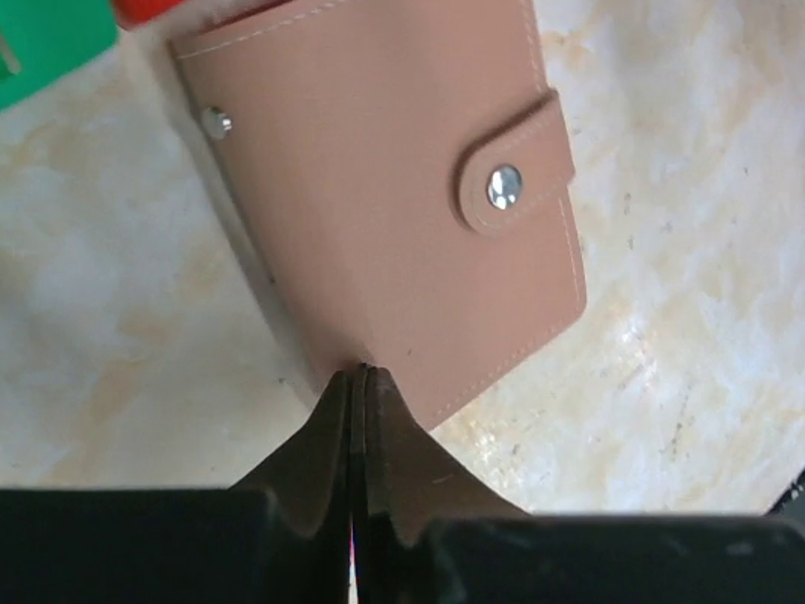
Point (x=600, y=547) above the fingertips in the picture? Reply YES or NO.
NO.
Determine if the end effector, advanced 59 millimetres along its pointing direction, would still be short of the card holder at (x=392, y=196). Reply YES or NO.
NO.
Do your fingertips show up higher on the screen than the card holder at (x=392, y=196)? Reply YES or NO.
NO.
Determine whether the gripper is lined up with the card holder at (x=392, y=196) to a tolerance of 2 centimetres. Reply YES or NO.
NO.
